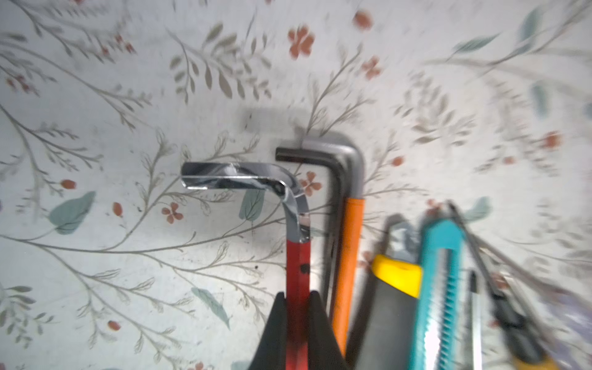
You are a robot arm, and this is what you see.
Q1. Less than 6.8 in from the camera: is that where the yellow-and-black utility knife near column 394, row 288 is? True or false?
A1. True.

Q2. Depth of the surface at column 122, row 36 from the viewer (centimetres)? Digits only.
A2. 11.9

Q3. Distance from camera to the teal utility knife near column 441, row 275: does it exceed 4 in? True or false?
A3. True.

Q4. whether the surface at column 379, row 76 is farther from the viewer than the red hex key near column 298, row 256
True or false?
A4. True.

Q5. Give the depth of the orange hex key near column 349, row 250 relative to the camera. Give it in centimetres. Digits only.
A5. 12.7

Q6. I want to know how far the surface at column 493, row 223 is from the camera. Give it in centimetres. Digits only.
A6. 14.0

